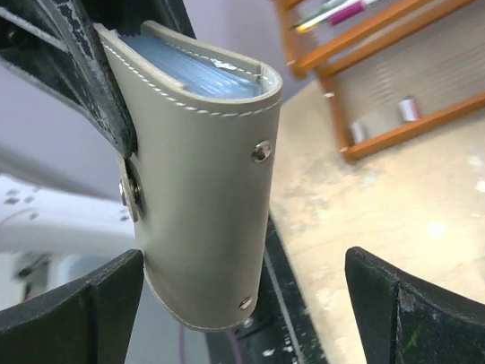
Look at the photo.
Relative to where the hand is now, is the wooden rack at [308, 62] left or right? Right.
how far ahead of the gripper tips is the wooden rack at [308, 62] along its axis 28.9 centimetres.
